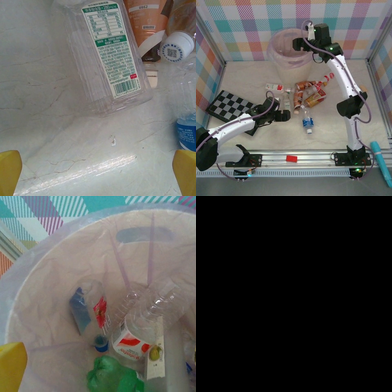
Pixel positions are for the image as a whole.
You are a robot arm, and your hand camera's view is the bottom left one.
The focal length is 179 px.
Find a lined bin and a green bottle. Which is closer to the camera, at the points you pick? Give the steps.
Lined bin: pixel (55, 256), depth ≈ 26.2 cm
Green bottle: pixel (114, 379), depth ≈ 28.9 cm
Compare the depths: 26.2 < 28.9
Closer to the camera: lined bin
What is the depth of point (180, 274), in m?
0.288
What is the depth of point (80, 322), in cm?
31.9
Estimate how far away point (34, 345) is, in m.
0.212
